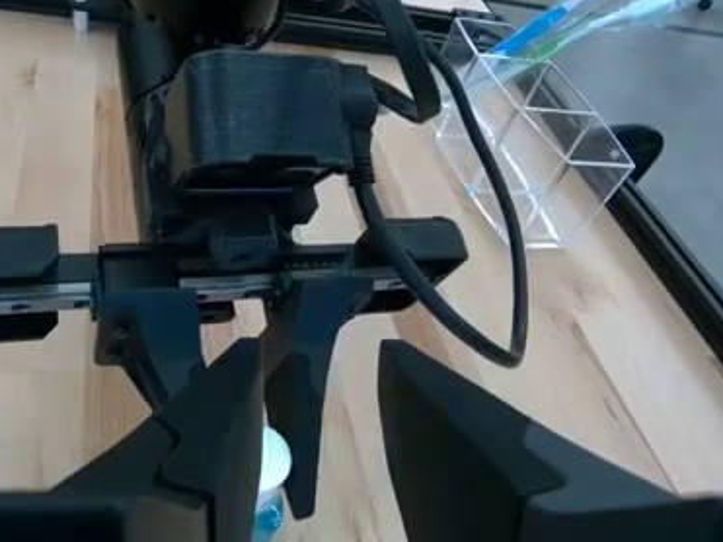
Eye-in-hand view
Q: How far does pixel [125, 75] lie from the point of view of this shot? I need it in meters. Tell me briefly.
A: It's roughly 0.246 meters from the lens.
Q: depth of pixel [492, 318]
I need it in meters. Tell me briefly.
A: It's 0.414 meters away.
Q: Less than 0.03 meters from the camera: is that where pixel [164, 451] is? Write 1 for yes and 0 for no.
A: 0
Q: How far away from the viewer does pixel [244, 461] sit? I need it in meters. Tell me briefly.
A: Estimated at 0.080 meters.
Q: quick check: pixel [663, 127] or pixel [509, 114] closer to cam? Tell me briefly.
A: Should be pixel [509, 114].
Q: How far away from the viewer does pixel [599, 344] sit? I need it in meters. Tell me briefly.
A: I'd say 0.430 meters.
